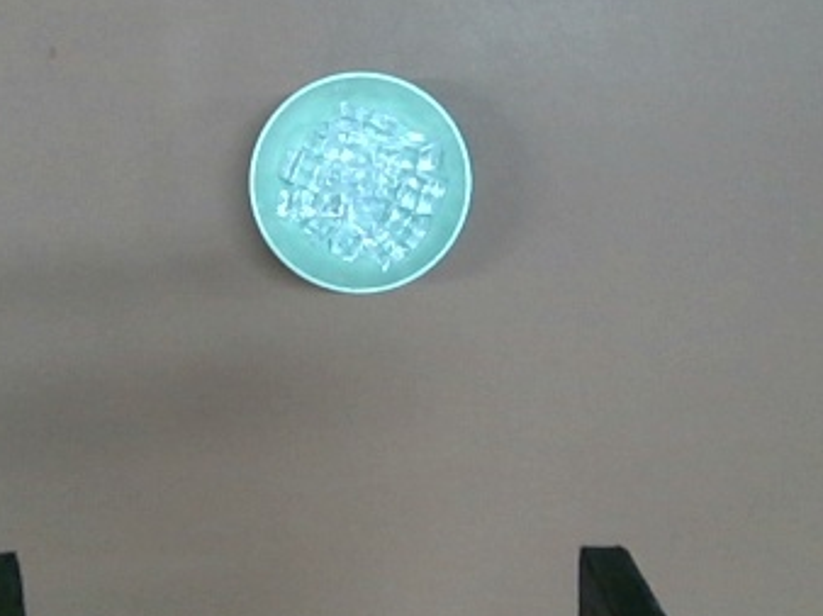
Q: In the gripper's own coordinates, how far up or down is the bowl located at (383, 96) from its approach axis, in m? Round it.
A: The gripper should go 0.09 m up.
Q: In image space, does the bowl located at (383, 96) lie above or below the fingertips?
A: In the photo, the bowl located at (383, 96) is above the fingertips.
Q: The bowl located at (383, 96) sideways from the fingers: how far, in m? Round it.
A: 0.03 m to the right, approximately.
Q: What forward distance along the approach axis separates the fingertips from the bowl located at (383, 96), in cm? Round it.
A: I'd say 44 cm.
